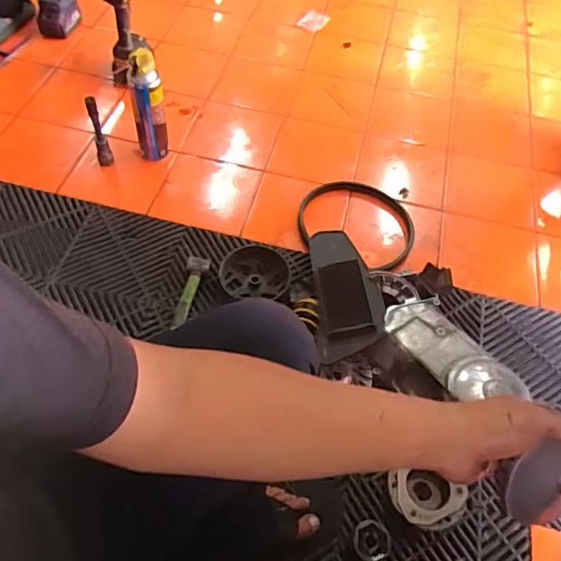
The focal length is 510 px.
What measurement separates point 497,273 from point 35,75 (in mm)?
1249

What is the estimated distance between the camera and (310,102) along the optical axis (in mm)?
1322

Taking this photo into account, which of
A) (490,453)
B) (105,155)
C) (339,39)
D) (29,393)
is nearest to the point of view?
(29,393)

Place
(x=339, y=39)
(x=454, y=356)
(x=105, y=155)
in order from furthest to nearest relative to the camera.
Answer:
(x=339, y=39)
(x=105, y=155)
(x=454, y=356)

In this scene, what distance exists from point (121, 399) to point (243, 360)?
0.349 feet

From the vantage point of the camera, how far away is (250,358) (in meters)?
0.39

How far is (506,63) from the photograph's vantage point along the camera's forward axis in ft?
4.85

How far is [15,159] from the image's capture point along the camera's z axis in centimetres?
121.5

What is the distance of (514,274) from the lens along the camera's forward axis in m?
1.05

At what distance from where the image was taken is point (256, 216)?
3.621ft

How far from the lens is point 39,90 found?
132.3cm

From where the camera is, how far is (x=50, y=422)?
28.2 centimetres

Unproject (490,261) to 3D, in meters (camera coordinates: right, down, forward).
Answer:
(0.429, -0.039, 1.056)

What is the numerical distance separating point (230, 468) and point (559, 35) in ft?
5.87

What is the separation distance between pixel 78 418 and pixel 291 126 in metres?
1.08

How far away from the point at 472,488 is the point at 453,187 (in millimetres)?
701

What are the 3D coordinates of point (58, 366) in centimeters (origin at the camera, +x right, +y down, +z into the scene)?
(-12.2, 4.7, 27.9)

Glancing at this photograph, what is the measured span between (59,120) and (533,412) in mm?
1201

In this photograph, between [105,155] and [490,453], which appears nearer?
[490,453]

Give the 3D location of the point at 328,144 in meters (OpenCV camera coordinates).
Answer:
(0.117, -0.330, 1.253)

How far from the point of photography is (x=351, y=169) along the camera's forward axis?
1.22m

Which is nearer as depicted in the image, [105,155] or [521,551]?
[521,551]

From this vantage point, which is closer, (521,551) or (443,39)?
(521,551)
